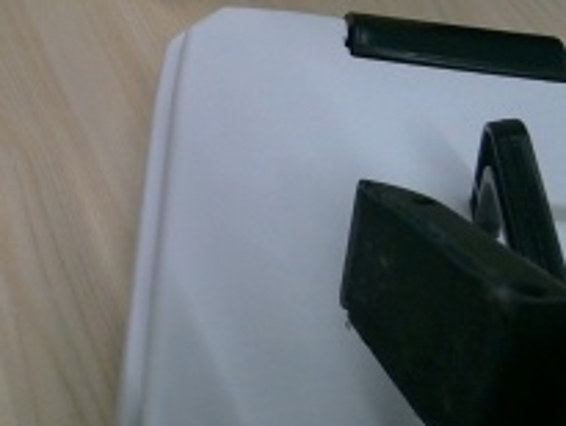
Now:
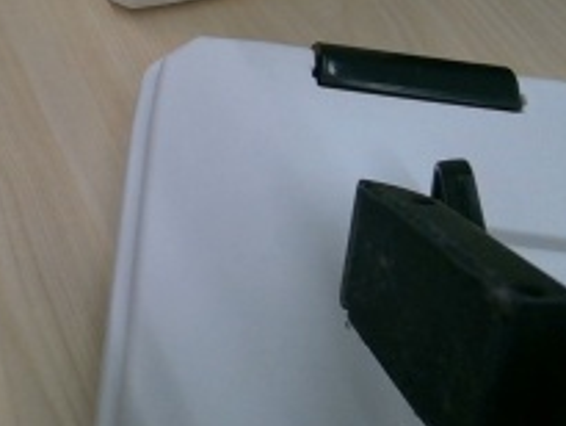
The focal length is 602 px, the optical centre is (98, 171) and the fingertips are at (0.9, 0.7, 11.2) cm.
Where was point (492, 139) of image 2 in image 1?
[541, 111]
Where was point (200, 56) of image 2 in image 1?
[225, 27]
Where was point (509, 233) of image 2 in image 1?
[564, 208]
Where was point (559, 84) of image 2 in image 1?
out of view
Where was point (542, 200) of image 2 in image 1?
out of view
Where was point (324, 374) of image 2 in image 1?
[337, 372]
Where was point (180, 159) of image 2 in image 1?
[206, 131]
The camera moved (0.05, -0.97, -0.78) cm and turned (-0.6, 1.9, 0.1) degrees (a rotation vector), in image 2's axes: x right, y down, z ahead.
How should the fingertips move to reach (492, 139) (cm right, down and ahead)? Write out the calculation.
In image 1: (541, 111)
Lens distortion: small
Without the rotation = (541, 111) rotated by (0.6, -1.9, -0.1) degrees = (511, 105)
Shift in y = 105 − 139 = -34 px
Pixels from centre = 105 − 171 = -66 px
Depth = (focal length × move down − pixels from centre × move ahead) ÷ shift = (602 × (-0.97) − (-66) × (-0.78)) ÷ (-34) = (-583.94 − 51.48) ÷ (-34) = -635.42 ÷ (-34) = 18.7 cm
Right of the camera ≈ 12.4 cm
Down from the camera ≈ -1.0 cm
From the fingertips = (right, down, depth) − fingertips = (12.4, -1.0, 18.7) − (0.9, 0.7, 11.2) = (11.5, -1.7, 7.5) cm
Would closing now pinch that exact spot? no
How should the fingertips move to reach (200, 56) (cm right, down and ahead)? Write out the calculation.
In image 1: (225, 27)
Lens distortion: small
Without the rotation = (225, 27) rotated by (0.6, -1.9, -0.1) degrees = (204, 21)
Shift in y = 21 − 56 = -35 px
Pixels from centre = 21 − 171 = -150 px
Depth = (focal length × move down − pixels from centre × move ahead) ÷ shift = (602 × (-0.97) − (-150) × (-0.78)) ÷ (-35) = (-583.94 − 117) ÷ (-35) = -700.94 ÷ (-35) = 20.0 cm
Right of the camera = (x − centre x) × depth ÷ focal length = (200 − 98) × 20.0 ÷ 602 = 3.4 cm
Down from the camera = (y − centre y) × depth ÷ focal length = (56 − 171) × 20.0 ÷ 602 = -3.8 cm
From the fingertips = (right, down, depth) − fingertips = (3.4, -3.8, 20.0) − (0.9, 0.7, 11.2) = (2.5, -4.5, 8.8) cm
Would closing now pinch that exact spot? no
